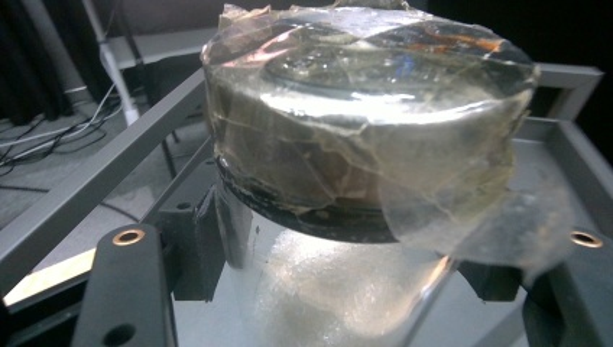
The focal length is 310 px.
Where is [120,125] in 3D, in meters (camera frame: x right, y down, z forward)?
(-1.048, -0.275, 1.756)

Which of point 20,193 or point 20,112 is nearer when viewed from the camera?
point 20,193

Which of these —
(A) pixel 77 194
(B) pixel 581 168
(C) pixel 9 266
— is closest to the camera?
(C) pixel 9 266

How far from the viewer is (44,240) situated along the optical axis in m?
0.14

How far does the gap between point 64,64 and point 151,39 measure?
0.66 meters

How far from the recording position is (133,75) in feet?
5.85

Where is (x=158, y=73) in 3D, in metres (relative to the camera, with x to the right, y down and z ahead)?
(-0.777, -0.527, 1.632)

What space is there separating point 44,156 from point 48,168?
11.4 centimetres

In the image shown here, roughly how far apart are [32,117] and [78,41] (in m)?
0.54

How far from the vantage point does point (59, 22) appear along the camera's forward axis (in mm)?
1581

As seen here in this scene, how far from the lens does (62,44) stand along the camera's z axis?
165.8 centimetres

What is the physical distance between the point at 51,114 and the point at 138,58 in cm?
70.8

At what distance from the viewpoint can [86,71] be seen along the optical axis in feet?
5.75

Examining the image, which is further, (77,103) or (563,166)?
(77,103)

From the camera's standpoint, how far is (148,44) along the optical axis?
153.3 centimetres

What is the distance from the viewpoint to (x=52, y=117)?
1.78 metres

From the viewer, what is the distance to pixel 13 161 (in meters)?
1.52

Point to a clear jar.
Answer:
(360,145)
